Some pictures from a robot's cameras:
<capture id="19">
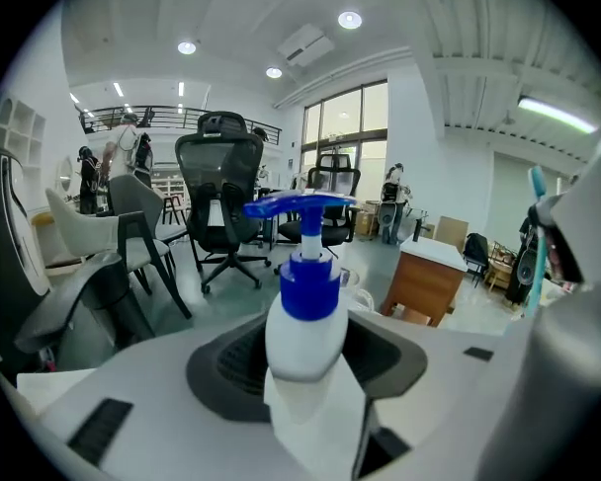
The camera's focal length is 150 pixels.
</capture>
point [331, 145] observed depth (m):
4.41
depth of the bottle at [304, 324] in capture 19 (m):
0.07
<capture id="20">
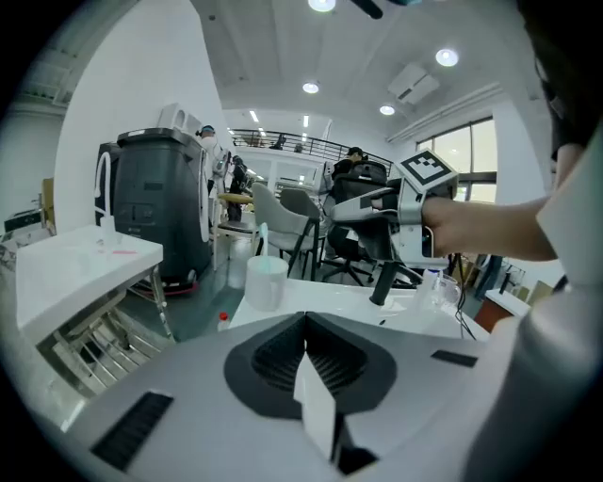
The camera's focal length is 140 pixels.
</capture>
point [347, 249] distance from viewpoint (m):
1.20
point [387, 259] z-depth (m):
0.20
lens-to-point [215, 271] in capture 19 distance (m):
1.02
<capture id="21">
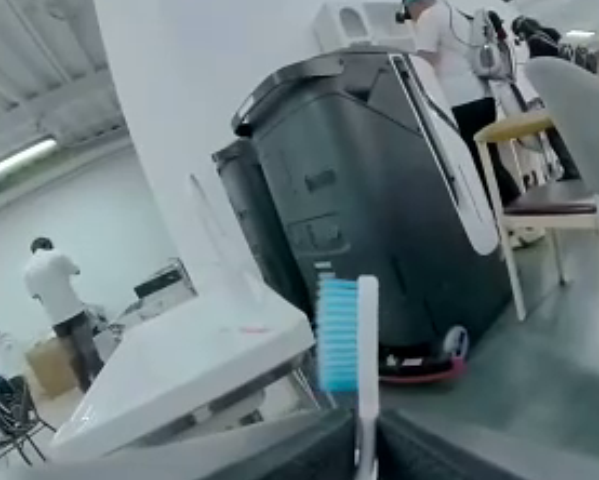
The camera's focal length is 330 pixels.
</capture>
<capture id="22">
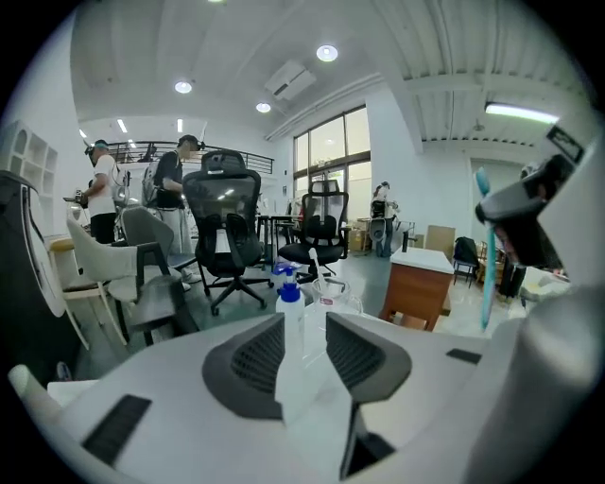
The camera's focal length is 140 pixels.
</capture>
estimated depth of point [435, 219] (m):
2.44
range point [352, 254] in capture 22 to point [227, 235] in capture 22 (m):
2.65
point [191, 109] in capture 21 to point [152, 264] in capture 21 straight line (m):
3.46
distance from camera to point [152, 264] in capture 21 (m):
4.29
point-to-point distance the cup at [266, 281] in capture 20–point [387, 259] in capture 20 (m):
0.21
